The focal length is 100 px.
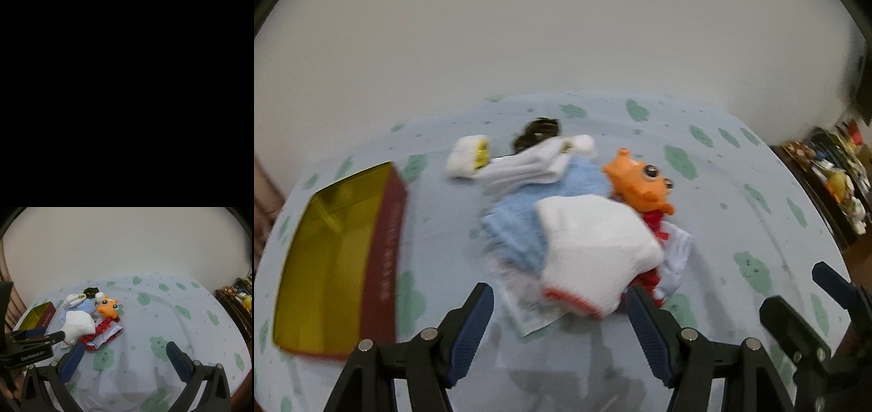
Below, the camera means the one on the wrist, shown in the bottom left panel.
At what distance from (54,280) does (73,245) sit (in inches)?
10.33

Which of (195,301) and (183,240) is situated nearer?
(195,301)

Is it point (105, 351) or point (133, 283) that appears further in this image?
point (133, 283)

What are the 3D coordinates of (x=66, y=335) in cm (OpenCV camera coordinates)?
(-12.8, 4.6, 17.8)

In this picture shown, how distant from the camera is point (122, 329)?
9.84 inches

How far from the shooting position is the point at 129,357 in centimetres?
19.0

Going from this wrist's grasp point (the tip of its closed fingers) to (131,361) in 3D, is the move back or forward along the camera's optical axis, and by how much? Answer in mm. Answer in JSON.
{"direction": "forward", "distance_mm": 55}

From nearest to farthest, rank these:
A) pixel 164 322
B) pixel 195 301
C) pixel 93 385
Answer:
pixel 93 385, pixel 164 322, pixel 195 301

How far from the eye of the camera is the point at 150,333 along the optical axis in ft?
0.754

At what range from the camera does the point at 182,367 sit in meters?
0.064

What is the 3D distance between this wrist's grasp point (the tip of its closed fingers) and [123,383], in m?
0.097

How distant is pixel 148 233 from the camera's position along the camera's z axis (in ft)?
1.121

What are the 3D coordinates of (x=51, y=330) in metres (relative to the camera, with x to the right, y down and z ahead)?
(-0.268, 0.059, 0.275)

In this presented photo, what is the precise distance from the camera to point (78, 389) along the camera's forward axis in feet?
0.453

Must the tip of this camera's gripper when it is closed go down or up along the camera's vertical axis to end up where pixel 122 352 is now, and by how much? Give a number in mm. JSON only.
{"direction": "down", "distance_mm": 48}

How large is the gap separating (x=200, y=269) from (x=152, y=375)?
65.6cm

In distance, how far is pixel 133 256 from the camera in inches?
16.95

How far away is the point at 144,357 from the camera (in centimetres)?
18.6

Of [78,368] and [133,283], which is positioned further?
[133,283]

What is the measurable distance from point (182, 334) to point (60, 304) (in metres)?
0.506

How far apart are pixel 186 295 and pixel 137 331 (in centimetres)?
25.4

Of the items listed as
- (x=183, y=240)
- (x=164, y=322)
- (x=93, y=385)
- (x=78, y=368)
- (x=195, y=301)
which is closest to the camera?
(x=93, y=385)

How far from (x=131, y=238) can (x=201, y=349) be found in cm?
51.3

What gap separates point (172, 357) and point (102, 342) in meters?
0.152

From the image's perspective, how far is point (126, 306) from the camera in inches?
12.55

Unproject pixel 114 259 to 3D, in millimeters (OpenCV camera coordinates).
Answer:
(-56, -276, 440)

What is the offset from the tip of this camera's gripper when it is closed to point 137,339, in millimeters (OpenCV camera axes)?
(27, 23, 93)
